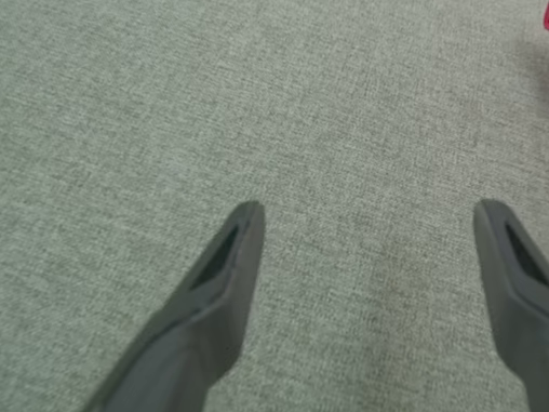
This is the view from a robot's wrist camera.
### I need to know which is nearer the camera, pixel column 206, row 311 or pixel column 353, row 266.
Pixel column 206, row 311.

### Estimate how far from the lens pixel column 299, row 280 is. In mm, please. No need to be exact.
146 millimeters.

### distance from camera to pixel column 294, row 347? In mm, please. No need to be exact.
137 millimeters.

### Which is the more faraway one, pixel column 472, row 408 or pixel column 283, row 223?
Pixel column 283, row 223.

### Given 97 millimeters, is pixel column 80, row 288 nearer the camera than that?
Nope.

